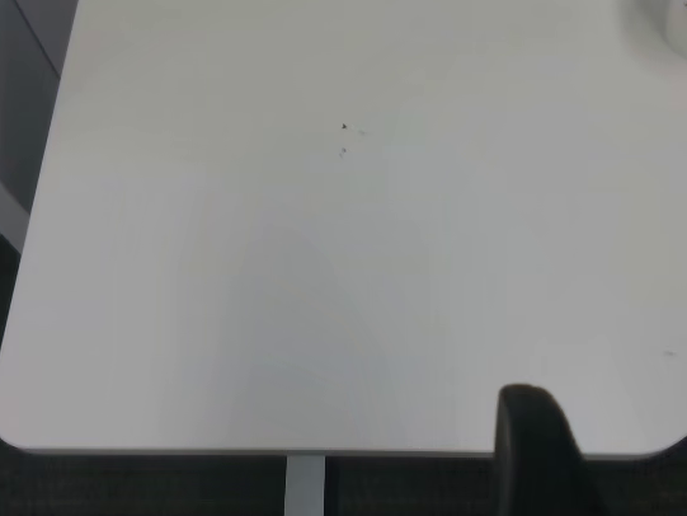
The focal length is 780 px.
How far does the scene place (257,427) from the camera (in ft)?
1.54

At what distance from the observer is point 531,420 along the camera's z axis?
0.11 metres

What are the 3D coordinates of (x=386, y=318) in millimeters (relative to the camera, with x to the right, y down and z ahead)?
(28, 39, 498)

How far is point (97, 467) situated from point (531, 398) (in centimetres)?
126.1

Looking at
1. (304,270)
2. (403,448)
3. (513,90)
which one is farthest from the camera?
(513,90)

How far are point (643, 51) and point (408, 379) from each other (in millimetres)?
310

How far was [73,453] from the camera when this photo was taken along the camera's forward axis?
0.46 m

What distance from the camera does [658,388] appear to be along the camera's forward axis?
1.543ft

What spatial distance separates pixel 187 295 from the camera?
512 millimetres

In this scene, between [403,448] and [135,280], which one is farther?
[135,280]

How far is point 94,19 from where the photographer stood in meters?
0.62

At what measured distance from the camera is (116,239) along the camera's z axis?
53.3 centimetres

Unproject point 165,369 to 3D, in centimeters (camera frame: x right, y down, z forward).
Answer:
(-11.1, 7.0, 49.0)

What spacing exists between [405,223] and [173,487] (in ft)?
2.85

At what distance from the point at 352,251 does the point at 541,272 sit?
12.5 cm

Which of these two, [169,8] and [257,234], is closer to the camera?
[257,234]

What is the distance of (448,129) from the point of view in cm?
56.0

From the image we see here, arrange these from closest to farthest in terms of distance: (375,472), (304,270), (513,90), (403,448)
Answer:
(403,448), (304,270), (513,90), (375,472)

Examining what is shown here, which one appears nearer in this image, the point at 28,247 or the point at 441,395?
the point at 441,395

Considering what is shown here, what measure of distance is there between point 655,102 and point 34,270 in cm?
44.8

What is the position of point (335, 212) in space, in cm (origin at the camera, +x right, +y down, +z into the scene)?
(-0.5, -3.1, 53.4)

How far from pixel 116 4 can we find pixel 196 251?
0.773ft

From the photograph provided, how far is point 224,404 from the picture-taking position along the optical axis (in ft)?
1.57
